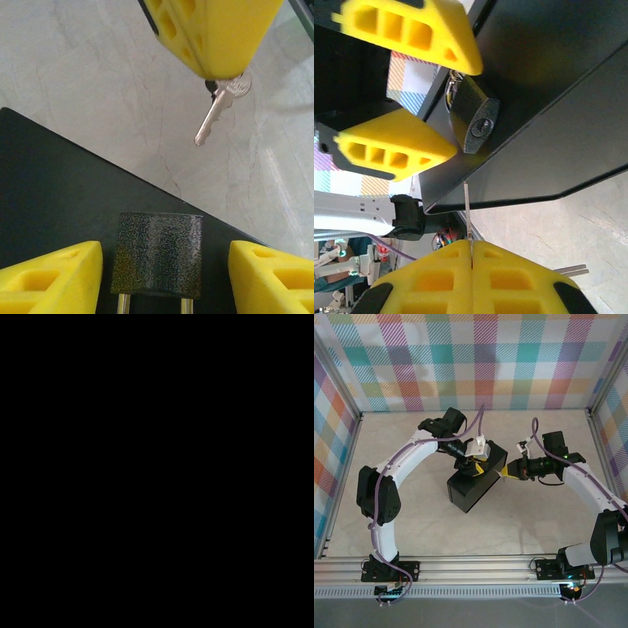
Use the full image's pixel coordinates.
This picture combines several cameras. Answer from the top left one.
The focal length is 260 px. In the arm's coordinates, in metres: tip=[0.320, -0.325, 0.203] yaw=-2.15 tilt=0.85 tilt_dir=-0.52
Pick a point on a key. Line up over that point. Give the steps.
Key: at (220, 105)
Spot straight below the gripper: (166, 255)
Offset right in the picture ≈ 0.023 m
Offset up in the picture ≈ 0.053 m
Picture right, in the arm's axes = (cos(yaw), sin(yaw)) = (cos(-2.15), sin(-2.15)) = (-0.547, -0.837)
Picture up, in the arm's axes = (-sin(yaw), cos(yaw)) = (0.837, -0.547)
Move = offset right × picture right + offset up × picture up = 0.023 × (-0.547, -0.837) + 0.053 × (0.837, -0.547) = (0.032, -0.048) m
New position = tip + move = (0.320, -0.325) + (0.032, -0.048) = (0.352, -0.373) m
Length of the move = √(0.032² + (-0.048)²) = 0.058 m
Lined up to begin with (within 0.02 m)? 0.058 ≥ 0.02, so no
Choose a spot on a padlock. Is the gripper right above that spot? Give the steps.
Padlock: at (158, 251)
Spot straight below the gripper: (166, 255)
Offset right in the picture ≈ -0.002 m
Offset up in the picture ≈ 0.001 m
Picture right, in the arm's axes = (cos(yaw), sin(yaw)) = (cos(-2.15), sin(-2.15)) = (-0.547, -0.837)
Picture up, in the arm's axes = (-sin(yaw), cos(yaw)) = (0.837, -0.547)
Move = offset right × picture right + offset up × picture up = -0.002 × (-0.547, -0.837) + 0.001 × (0.837, -0.547) = (0.002, 0.001) m
New position = tip + move = (0.320, -0.325) + (0.002, 0.001) = (0.322, -0.324) m
Length of the move = √(0.002² + 0.001²) = 0.002 m
Lined up (within 0.02 m)? 0.002 < 0.02, so yes
